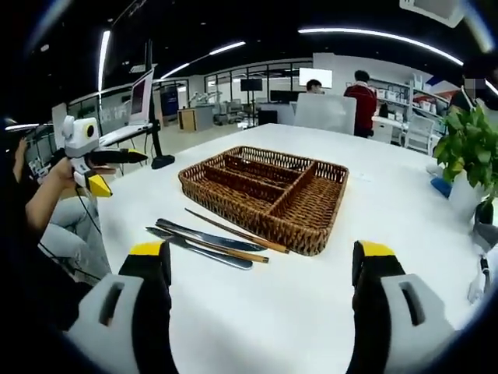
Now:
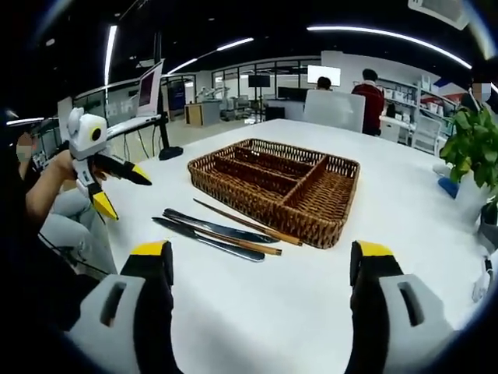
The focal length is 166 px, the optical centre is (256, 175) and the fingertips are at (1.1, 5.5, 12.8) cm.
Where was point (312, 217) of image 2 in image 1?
[297, 227]
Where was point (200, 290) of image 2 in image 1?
[193, 296]
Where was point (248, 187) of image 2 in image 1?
[237, 196]
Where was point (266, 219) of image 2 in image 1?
[254, 227]
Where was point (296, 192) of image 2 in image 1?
[282, 200]
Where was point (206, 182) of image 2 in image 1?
[196, 192]
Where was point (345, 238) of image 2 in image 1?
[332, 244]
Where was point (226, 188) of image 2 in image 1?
[215, 198]
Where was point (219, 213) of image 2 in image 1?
[209, 223]
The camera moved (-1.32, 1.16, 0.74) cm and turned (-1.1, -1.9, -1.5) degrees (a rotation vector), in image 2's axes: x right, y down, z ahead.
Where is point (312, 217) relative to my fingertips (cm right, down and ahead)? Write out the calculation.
Same point in image 1: (297, 227)
Lens distortion: too large to triangulate
Depth by eye ≈ 20.4 cm
Right of the camera ≈ 7.3 cm
Down from the camera ≈ 5.6 cm
From the fingertips = (right, down, depth) - fingertips = (7.3, 5.6, 20.4) - (1.1, 5.5, 12.8) = (6.2, 0.1, 7.6) cm
Would closing now pinch that exact spot? no
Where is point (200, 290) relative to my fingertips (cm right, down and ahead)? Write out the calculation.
Same point in image 1: (193, 296)
Lens distortion: too large to triangulate
Depth by eye ≈ 15.4 cm
Right of the camera ≈ -6.8 cm
Down from the camera ≈ 13.8 cm
From the fingertips = (right, down, depth) - fingertips = (-6.8, 13.8, 15.4) - (1.1, 5.5, 12.8) = (-7.9, 8.3, 2.6) cm
Would closing now pinch that exact spot? no
